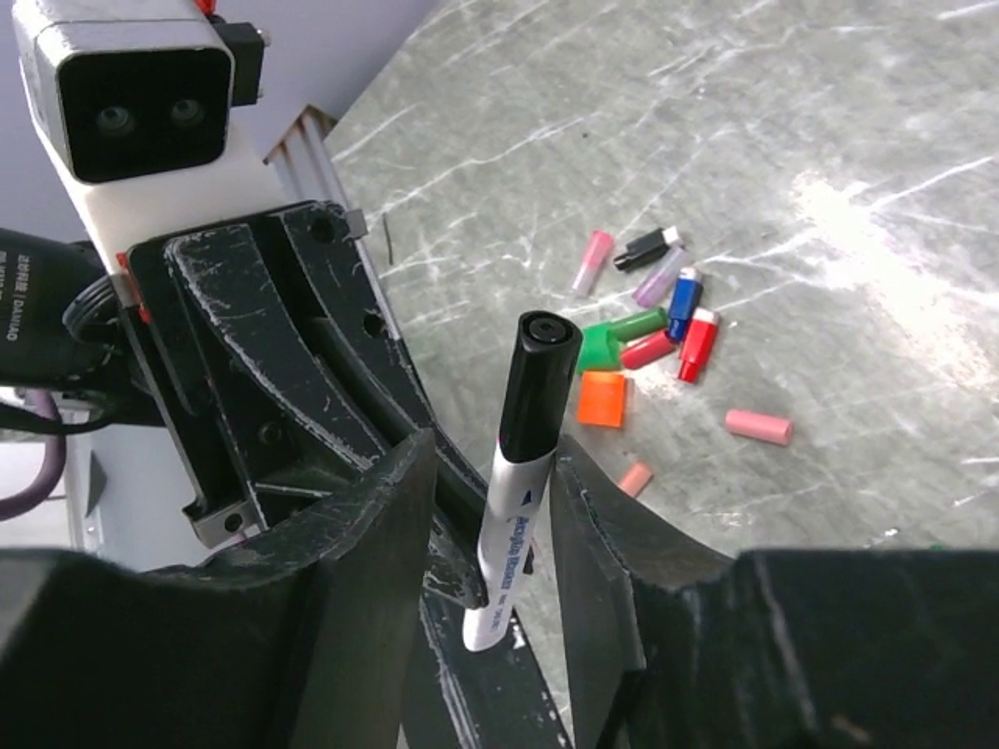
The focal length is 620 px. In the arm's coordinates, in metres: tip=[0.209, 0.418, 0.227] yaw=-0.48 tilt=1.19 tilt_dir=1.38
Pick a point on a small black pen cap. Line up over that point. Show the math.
Small black pen cap: pixel (550, 342)
Where the gripper would land: (742, 479)
Offset right in the image ≈ 0.036 m, ignoring height (the point only appears left of the landing spot because of the viewpoint)
Offset up in the image ≈ 0.014 m
Image right, in the arm's axes = (cos(yaw), sin(yaw)) = (cos(-0.48), sin(-0.48)) = (0.887, -0.462)
Image up, in the arm's axes = (-sin(yaw), cos(yaw)) = (0.462, 0.887)
Move = offset right × image right + offset up × image up = 0.036 × (0.887, -0.462) + 0.014 × (0.462, 0.887) = (0.038, -0.004) m
New position = tip + move = (0.209, 0.418) + (0.038, -0.004) = (0.247, 0.414) m
Distance to move = √(0.038² + (-0.004)²) = 0.038 m
Already lined up (within 0.02 m)? 0.038 ≥ 0.02, so no
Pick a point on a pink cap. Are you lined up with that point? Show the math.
Pink cap: pixel (765, 428)
Where the gripper would land: (742, 479)
Offset right in the image ≈ 0.017 m
Offset up in the image ≈ 0.024 m
Image right, in the arm's axes = (cos(yaw), sin(yaw)) = (cos(-0.48), sin(-0.48)) = (0.887, -0.462)
Image up, in the arm's axes = (-sin(yaw), cos(yaw)) = (0.462, 0.887)
Move = offset right × image right + offset up × image up = 0.017 × (0.887, -0.462) + 0.024 × (0.462, 0.887) = (0.026, 0.013) m
New position = tip + move = (0.209, 0.418) + (0.026, 0.013) = (0.235, 0.431) m
Distance to move = √(0.026² + 0.013²) = 0.029 m
Lined up (within 0.02 m)? 0.029 ≥ 0.02, so no
